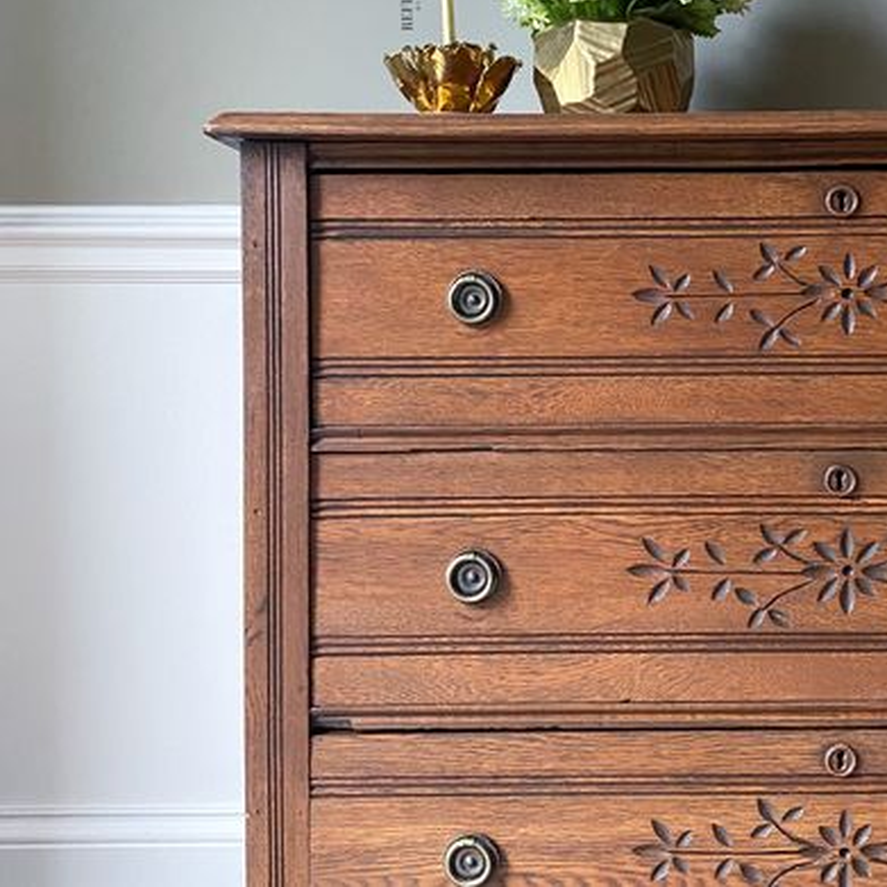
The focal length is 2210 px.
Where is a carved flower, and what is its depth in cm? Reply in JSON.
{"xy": [847, 570], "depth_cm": 162.8}
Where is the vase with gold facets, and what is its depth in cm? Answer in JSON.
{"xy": [613, 66], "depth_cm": 174.5}
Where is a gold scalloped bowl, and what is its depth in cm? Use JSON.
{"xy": [452, 78], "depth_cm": 175.1}
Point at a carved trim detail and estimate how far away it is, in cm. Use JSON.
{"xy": [851, 575], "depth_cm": 162.8}
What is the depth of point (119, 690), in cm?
202.9
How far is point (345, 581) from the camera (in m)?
1.624
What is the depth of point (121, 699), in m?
2.029
